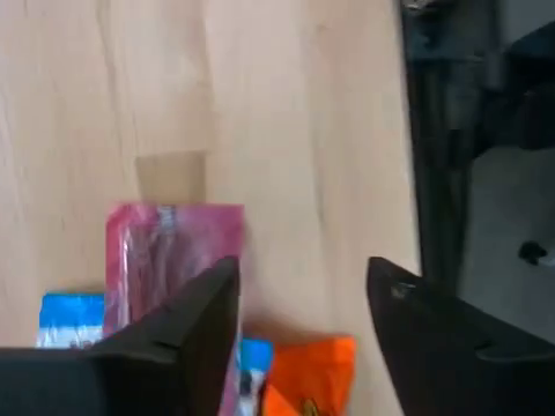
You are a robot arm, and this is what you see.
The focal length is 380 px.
Input: Please say whether the pink-red packet at <171, 252> lies to the right of the robot's hand.
Output: No.
Input: How far would the fingers have to move in a straight line to touch the orange packet at <308, 370> (inches)?
Output: 3 inches.
Input: Align with the blue-and-white packet at <72, 319>: left or right?
Output: Left.
Input: In this picture, how far from the camera is the blue-and-white packet at <72, 319> (inches)?
Output: 6 inches.
Input: To have my jaws aim straight at the blue-and-white packet at <72, 319>, which way in my camera view: up or down?
Output: Down.
